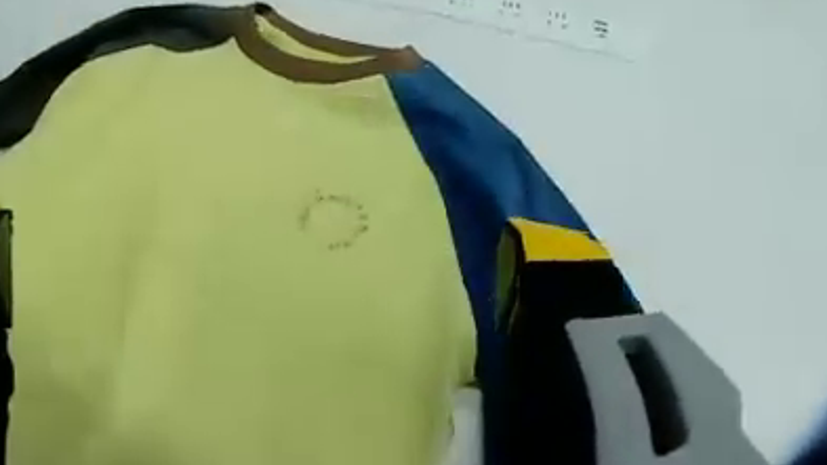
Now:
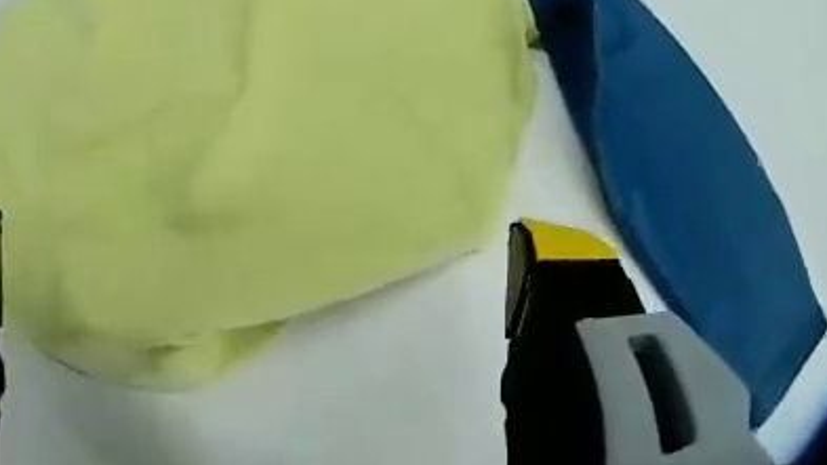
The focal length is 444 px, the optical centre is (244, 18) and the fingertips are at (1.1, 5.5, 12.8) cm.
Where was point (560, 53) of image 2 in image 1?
[494, 409]
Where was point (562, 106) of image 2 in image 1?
out of view
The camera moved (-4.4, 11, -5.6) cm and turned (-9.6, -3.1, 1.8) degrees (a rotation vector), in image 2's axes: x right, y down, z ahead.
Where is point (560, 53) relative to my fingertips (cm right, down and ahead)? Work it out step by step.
Match in image 1: (494, 409)
Lens distortion: too large to triangulate
Depth ≈ 17.4 cm
Right of the camera ≈ 15.3 cm
Down from the camera ≈ 1.7 cm
Offset = (right, down, depth) − fingertips = (15.3, 1.7, 17.4) − (1.1, 5.5, 12.8) = (14.2, -3.8, 4.6) cm
Between the fingers? no
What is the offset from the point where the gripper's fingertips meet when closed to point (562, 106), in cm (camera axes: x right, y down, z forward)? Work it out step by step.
Match in image 1: out of view, so can't triangulate
Depth ≈ 16.4 cm
Right of the camera ≈ 14.7 cm
Down from the camera ≈ 4.0 cm
Offset = (right, down, depth) − fingertips = (14.7, 4.0, 16.4) − (1.1, 5.5, 12.8) = (13.6, -1.5, 3.6) cm
Between the fingers? no
